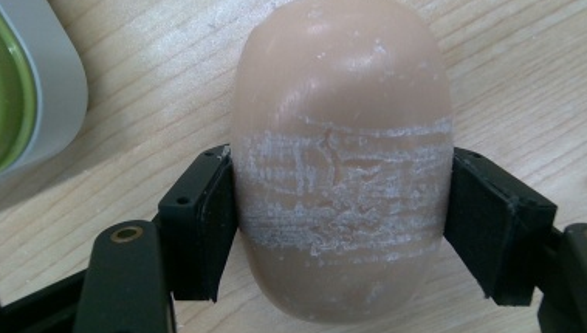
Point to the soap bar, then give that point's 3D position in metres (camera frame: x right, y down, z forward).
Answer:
(341, 154), at (0.010, -0.003, 0.068)

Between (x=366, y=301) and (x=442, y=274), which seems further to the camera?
(x=442, y=274)

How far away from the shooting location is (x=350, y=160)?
0.068m

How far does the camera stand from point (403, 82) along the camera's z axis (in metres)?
0.065

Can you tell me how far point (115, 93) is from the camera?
0.103 meters

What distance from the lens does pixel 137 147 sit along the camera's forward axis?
10.7cm

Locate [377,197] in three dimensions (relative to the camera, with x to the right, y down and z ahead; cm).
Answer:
(1.8, 0.7, 7.1)

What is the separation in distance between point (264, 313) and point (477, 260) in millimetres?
77

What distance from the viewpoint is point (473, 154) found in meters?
0.089

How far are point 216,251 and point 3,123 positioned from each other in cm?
5.2

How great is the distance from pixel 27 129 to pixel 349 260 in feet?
0.255

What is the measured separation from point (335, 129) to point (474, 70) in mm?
58

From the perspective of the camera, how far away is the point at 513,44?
9.4cm

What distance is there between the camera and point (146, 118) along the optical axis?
0.342 ft

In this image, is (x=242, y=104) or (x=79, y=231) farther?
(x=79, y=231)

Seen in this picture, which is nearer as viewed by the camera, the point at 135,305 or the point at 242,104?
the point at 135,305

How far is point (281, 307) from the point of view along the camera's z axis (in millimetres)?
86

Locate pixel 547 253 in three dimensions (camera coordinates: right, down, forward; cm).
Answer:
(5.0, 1.7, 6.4)
